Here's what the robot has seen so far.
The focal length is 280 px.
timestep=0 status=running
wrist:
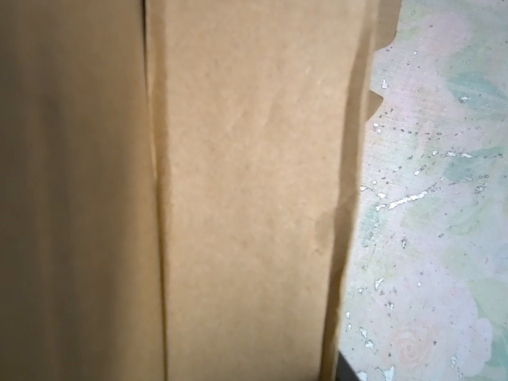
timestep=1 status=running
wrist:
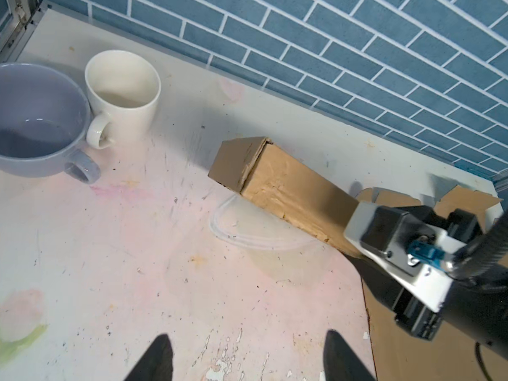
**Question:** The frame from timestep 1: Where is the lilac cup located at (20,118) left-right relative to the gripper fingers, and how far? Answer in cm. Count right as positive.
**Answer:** -27.3

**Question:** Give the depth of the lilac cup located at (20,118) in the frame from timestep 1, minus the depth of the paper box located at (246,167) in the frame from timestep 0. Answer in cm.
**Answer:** 28.8

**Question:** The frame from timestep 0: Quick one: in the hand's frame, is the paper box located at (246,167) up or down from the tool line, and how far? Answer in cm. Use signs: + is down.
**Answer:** -6.3

